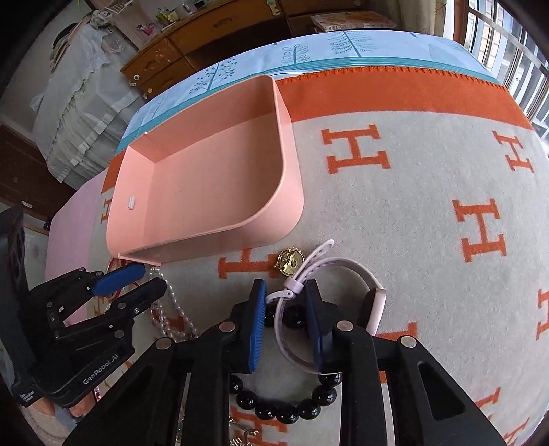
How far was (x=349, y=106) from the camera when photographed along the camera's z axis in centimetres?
15.5

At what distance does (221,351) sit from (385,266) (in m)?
0.104

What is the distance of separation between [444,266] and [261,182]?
0.478 feet

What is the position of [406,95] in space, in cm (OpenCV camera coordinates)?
(11.6, -13.3, 14.1)

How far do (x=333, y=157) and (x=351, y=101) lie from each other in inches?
2.67

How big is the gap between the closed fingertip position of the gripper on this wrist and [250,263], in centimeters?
3.5

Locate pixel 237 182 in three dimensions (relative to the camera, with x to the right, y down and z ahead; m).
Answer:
(-0.038, -0.044, 0.166)

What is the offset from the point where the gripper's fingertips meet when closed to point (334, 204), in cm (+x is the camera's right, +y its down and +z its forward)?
(3.3, -5.8, 1.0)

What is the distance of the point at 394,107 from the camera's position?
0.142 meters

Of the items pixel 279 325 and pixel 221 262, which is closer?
pixel 279 325

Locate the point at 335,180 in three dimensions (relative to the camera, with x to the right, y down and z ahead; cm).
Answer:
(3.7, -4.0, 14.3)

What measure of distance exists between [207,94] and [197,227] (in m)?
0.205

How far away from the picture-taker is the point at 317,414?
0.098 metres

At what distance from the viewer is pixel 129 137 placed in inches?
11.45

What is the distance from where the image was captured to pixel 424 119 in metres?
0.131

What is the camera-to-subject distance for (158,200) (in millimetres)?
195

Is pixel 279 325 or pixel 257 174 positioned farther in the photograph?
pixel 257 174

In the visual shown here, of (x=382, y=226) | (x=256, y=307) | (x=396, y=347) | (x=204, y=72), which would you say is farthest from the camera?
(x=204, y=72)

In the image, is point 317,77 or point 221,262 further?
point 317,77

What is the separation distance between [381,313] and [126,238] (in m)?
0.221

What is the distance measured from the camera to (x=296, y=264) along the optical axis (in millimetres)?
133

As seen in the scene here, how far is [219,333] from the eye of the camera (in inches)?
2.92

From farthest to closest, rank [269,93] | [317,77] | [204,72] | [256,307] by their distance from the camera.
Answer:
[204,72], [317,77], [269,93], [256,307]

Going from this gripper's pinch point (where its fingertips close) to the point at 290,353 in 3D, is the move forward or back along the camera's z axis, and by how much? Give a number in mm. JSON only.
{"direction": "back", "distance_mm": 28}

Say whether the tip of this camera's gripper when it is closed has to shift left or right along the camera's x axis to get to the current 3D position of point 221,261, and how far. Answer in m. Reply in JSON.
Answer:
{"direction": "left", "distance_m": 0.049}

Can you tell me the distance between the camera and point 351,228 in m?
0.132

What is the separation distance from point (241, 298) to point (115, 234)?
0.455ft
